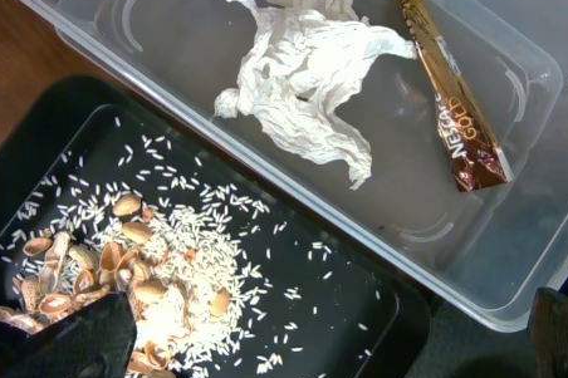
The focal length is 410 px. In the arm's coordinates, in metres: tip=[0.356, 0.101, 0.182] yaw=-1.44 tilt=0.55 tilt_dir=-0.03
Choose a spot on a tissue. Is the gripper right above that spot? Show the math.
Tissue: pixel (297, 68)
Where the gripper would land: (306, 241)
Gap right in the image ≈ -0.008 m
Gap up in the image ≈ 0.107 m
Image right, in the arm's axes = (cos(yaw), sin(yaw)) = (cos(-1.44), sin(-1.44)) = (0.130, -0.991)
Image up, in the arm's axes = (-sin(yaw), cos(yaw)) = (0.991, 0.130)
Move = gap right * image right + gap up * image up = -0.008 * (0.130, -0.991) + 0.107 * (0.991, 0.130) = (0.105, 0.022) m
Goal = tip + move = (0.356, 0.101) + (0.105, 0.022) = (0.461, 0.123) m
Length of the move = sqrt(0.105^2 + 0.022^2) = 0.107 m
Lined up (within 0.02 m)? 0.107 >= 0.02, so no
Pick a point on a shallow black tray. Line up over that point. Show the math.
Shallow black tray: pixel (8, 192)
Where the gripper would land: (306, 241)
Gap right in the image ≈ -0.190 m
Gap up in the image ≈ 0.030 m
Image right, in the arm's axes = (cos(yaw), sin(yaw)) = (cos(-1.44), sin(-1.44)) = (0.130, -0.991)
Image up, in the arm's axes = (-sin(yaw), cos(yaw)) = (0.991, 0.130)
Move = gap right * image right + gap up * image up = -0.190 * (0.130, -0.991) + 0.030 * (0.991, 0.130) = (0.005, 0.192) m
Goal = tip + move = (0.356, 0.101) + (0.005, 0.192) = (0.361, 0.293) m
Length of the move = sqrt(0.005^2 + 0.192^2) = 0.192 m
Lined up before the move (within 0.02 m)? 0.192 >= 0.02, so no
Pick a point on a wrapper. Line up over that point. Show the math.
Wrapper: pixel (441, 79)
Where the gripper would land: (306, 241)
Gap right in the image ≈ 0.087 m
Gap up in the image ≈ 0.109 m
Image right, in the arm's axes = (cos(yaw), sin(yaw)) = (cos(-1.44), sin(-1.44)) = (0.130, -0.991)
Image up, in the arm's axes = (-sin(yaw), cos(yaw)) = (0.991, 0.130)
Move = gap right * image right + gap up * image up = 0.087 * (0.130, -0.991) + 0.109 * (0.991, 0.130) = (0.119, -0.072) m
Goal = tip + move = (0.356, 0.101) + (0.119, -0.072) = (0.475, 0.029) m
Length of the move = sqrt(0.119^2 + (-0.072)^2) = 0.139 m
Lined up before the move (within 0.02 m)? 0.139 >= 0.02, so no
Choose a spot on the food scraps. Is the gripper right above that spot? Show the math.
Food scraps: pixel (146, 266)
Where the gripper would land: (306, 241)
Gap right in the image ≈ -0.103 m
Gap up in the image ≈ -0.016 m
Image right, in the arm's axes = (cos(yaw), sin(yaw)) = (cos(-1.44), sin(-1.44)) = (0.130, -0.991)
Image up, in the arm's axes = (-sin(yaw), cos(yaw)) = (0.991, 0.130)
Move = gap right * image right + gap up * image up = -0.103 * (0.130, -0.991) + (-0.016) * (0.991, 0.130) = (-0.029, 0.100) m
Goal = tip + move = (0.356, 0.101) + (-0.029, 0.100) = (0.327, 0.201) m
Length of the move = sqrt((-0.029)^2 + 0.100^2) = 0.104 m
Lined up (within 0.02 m)? 0.104 >= 0.02, so no
